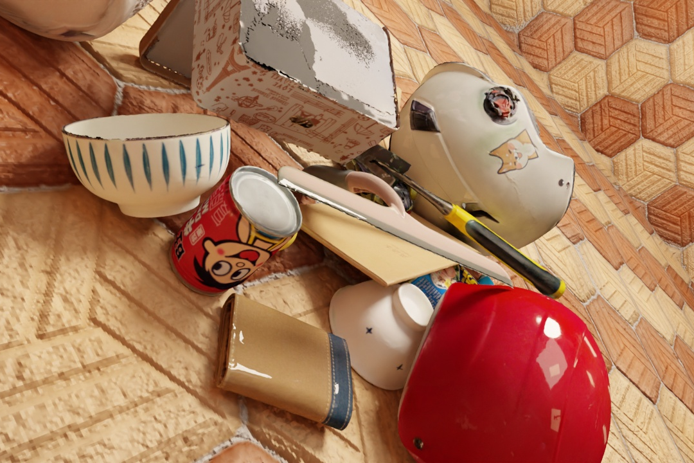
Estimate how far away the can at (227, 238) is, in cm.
46.3
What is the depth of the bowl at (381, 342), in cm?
58.4
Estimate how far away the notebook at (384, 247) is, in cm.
65.4
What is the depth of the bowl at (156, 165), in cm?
45.0
